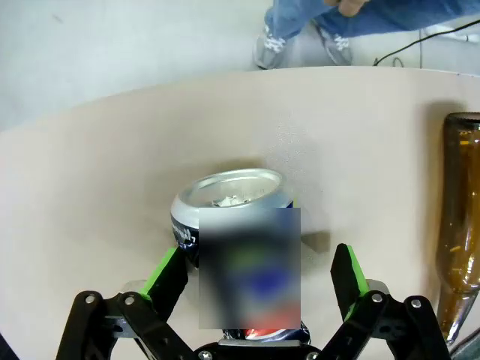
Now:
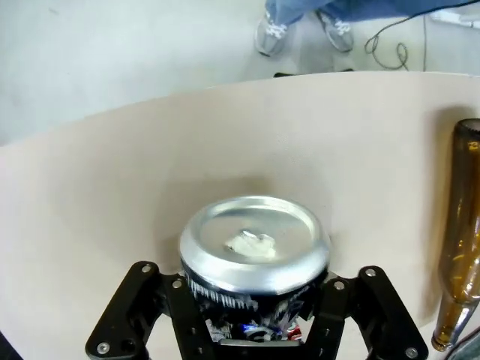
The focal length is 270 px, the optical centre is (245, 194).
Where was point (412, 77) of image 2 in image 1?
[403, 72]
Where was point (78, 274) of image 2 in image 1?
[71, 259]
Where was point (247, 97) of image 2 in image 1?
[243, 86]
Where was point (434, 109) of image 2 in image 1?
[424, 103]
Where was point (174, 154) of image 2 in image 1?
[172, 138]
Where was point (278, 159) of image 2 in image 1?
[272, 146]
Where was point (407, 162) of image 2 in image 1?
[399, 154]
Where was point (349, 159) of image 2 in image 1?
[342, 148]
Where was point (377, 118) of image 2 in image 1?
[368, 110]
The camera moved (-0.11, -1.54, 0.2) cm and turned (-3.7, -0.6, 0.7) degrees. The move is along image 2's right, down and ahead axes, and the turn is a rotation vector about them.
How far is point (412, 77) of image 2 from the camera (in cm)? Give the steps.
Same point in image 1: (403, 72)
Lens distortion: too large to triangulate
Estimated depth ~ 12.2 cm
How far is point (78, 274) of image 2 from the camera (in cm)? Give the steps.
Same point in image 1: (71, 259)
Lens distortion: too large to triangulate
Estimated depth ~ 12.6 cm
